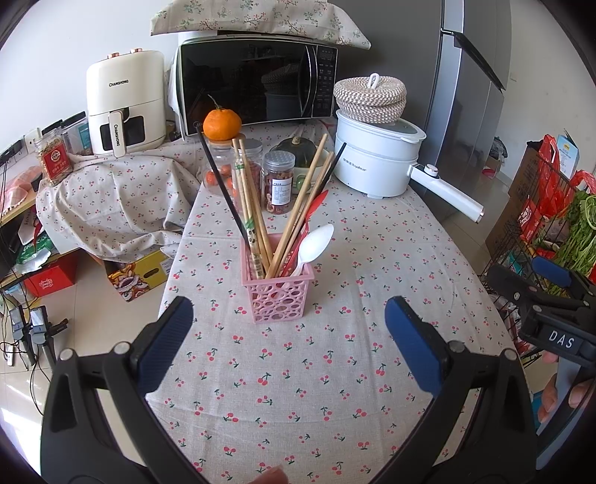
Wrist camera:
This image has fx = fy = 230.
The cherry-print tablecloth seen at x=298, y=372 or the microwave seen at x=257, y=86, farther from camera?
When the cherry-print tablecloth seen at x=298, y=372 and the microwave seen at x=257, y=86 are compared by camera distance, the farther is the microwave.
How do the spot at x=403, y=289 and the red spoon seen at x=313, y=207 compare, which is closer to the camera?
Of the spot at x=403, y=289 and the red spoon seen at x=313, y=207, the shallower in depth is the red spoon seen at x=313, y=207.
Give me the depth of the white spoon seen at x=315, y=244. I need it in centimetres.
From the lens, the white spoon seen at x=315, y=244 is about 24.1 cm away.
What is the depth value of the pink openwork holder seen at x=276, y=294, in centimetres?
The distance from the camera to the pink openwork holder seen at x=276, y=294 is 25.5 cm.
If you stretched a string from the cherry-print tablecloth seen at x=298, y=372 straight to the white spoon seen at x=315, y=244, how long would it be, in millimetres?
The real-world distance between the cherry-print tablecloth seen at x=298, y=372 and the white spoon seen at x=315, y=244 is approximately 161 mm.
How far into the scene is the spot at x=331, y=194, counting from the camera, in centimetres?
The spot at x=331, y=194 appears at a camera distance of 53.5 cm.
